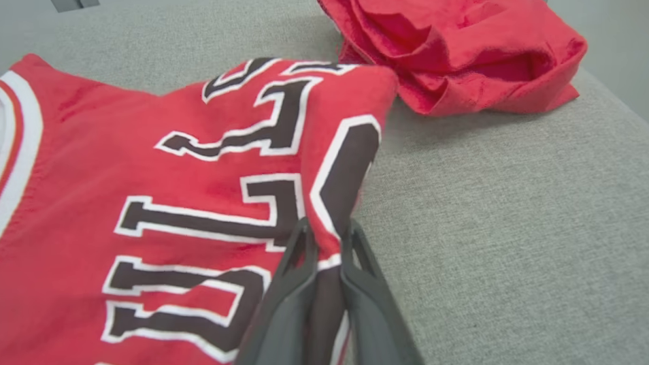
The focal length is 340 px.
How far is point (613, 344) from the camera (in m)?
0.118
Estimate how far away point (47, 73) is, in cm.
17.1
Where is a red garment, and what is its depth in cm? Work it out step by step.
Pixel: (481, 51)
Edge pixels: (337, 25), (581, 59)
Span in pixels = √((581 - 337)² + (59 - 25)²) = 246 px
Actual span ≈ 13.1 cm
Depth = focal length × actual span / span in pixels = 340 × 13.1 / 246 = 18.1 cm
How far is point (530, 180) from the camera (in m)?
0.167
